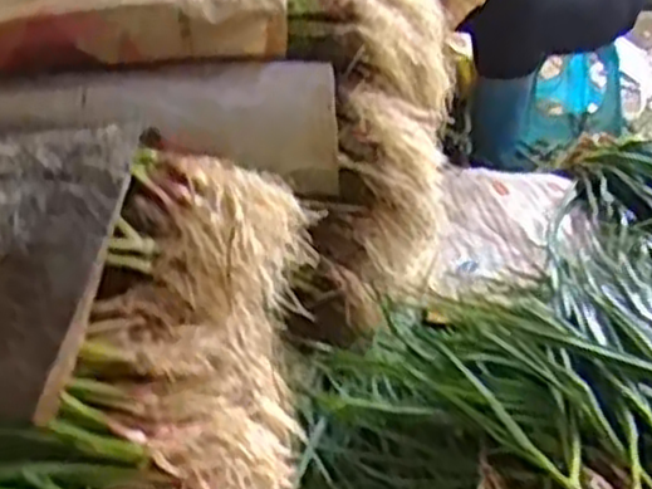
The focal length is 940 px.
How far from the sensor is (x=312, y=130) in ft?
3.64

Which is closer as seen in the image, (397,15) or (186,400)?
(186,400)

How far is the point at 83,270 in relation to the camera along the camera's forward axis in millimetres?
899

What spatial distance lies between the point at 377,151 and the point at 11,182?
1.407 ft

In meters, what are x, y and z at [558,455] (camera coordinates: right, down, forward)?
(0.205, 0.186, 0.840)

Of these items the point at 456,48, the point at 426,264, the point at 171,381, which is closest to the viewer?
the point at 171,381

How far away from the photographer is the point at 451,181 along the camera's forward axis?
1.77 m

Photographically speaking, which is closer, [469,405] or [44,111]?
[469,405]

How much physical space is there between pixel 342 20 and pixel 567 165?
0.90 metres

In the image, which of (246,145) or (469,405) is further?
(246,145)

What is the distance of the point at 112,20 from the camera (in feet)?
3.71

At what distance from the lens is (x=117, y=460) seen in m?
0.87

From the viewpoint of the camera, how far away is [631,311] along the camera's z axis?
95.7 cm

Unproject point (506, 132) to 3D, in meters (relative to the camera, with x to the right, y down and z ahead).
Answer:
(0.425, -0.263, 2.214)

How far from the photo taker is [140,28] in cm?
113.9

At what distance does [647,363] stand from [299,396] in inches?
14.52

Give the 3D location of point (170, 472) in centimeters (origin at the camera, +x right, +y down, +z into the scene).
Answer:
(-14.4, 21.0, 86.4)

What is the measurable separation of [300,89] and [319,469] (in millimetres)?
438

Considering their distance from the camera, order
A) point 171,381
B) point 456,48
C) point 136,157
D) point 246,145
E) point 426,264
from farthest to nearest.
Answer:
point 456,48
point 426,264
point 246,145
point 136,157
point 171,381

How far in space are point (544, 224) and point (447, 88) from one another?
0.48 m

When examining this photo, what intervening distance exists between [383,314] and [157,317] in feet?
1.08

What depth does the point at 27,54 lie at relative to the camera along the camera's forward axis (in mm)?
1130

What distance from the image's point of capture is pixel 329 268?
1.14 metres
